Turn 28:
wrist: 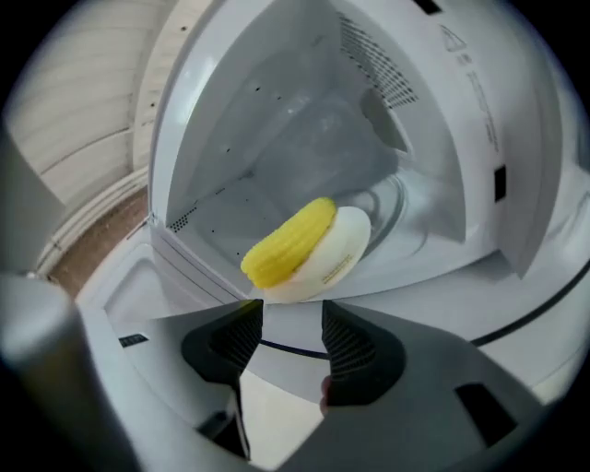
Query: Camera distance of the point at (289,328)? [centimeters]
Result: 16.5
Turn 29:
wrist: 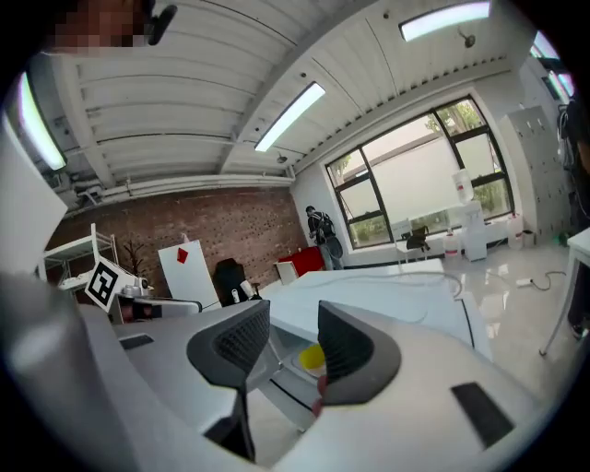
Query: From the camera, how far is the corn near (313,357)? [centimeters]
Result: 32.8
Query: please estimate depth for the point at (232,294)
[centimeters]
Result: 209.6
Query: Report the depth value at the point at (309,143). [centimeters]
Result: 268.6
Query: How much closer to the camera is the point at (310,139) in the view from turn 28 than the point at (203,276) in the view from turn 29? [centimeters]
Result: 132.8
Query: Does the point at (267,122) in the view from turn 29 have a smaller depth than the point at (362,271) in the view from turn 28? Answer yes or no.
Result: No.
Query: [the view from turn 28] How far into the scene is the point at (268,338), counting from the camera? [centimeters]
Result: 17.3
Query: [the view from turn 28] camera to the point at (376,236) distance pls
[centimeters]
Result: 13.5
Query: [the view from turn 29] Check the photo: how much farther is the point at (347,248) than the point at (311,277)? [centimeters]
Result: 268.9
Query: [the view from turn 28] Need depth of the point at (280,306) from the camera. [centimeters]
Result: 20.3
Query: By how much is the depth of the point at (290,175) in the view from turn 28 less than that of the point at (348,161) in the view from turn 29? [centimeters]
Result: 256.8
